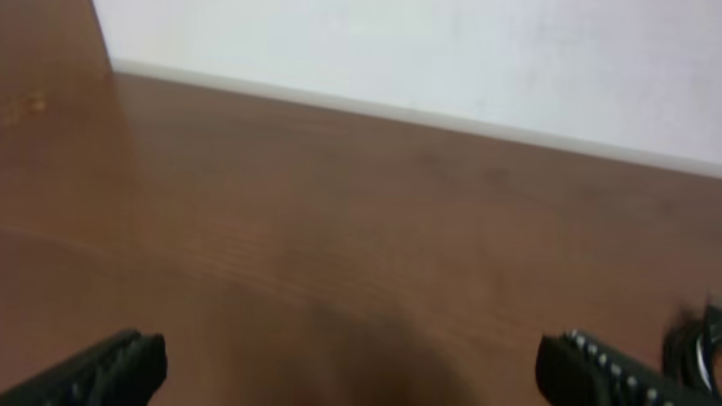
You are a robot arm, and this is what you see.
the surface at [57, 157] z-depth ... 19 inches
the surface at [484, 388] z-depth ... 12 inches
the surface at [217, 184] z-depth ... 18 inches
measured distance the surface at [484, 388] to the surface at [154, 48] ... 25 inches
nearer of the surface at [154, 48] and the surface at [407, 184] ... The surface at [407, 184]
